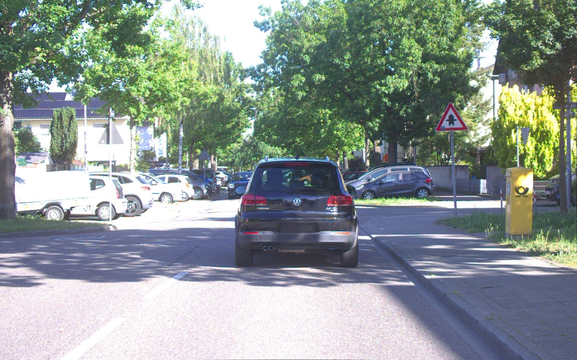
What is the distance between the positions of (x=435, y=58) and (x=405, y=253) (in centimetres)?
3822

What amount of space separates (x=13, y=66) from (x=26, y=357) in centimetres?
1869

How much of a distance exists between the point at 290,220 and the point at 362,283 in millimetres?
1575

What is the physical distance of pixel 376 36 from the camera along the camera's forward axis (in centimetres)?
5490

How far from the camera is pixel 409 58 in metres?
51.3

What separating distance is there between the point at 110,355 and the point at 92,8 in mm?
19572

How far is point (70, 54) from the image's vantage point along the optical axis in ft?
86.0

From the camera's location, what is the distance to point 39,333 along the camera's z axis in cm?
922

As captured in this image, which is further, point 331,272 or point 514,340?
point 331,272

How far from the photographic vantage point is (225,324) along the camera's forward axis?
9.72m

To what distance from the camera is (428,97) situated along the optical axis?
54436 mm

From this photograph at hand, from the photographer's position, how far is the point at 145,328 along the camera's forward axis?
9437 mm

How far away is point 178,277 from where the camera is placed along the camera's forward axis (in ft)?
45.1

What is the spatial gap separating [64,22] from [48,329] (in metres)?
17.8

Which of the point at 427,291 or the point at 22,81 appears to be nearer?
the point at 427,291

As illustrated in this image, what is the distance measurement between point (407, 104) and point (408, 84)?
4646 millimetres

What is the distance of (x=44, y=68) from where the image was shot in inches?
1083

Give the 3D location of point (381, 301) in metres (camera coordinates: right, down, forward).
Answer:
(1.05, 1.38, 11.42)

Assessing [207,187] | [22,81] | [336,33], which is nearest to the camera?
[22,81]

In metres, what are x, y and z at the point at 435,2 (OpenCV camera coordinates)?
(7.23, -8.44, 50.11)

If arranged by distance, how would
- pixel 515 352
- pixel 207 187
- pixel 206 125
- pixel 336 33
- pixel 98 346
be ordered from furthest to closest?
pixel 206 125 > pixel 207 187 > pixel 336 33 > pixel 98 346 > pixel 515 352

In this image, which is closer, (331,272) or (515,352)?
(515,352)

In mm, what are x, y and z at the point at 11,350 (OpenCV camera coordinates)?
(-2231, 1404, 8361)
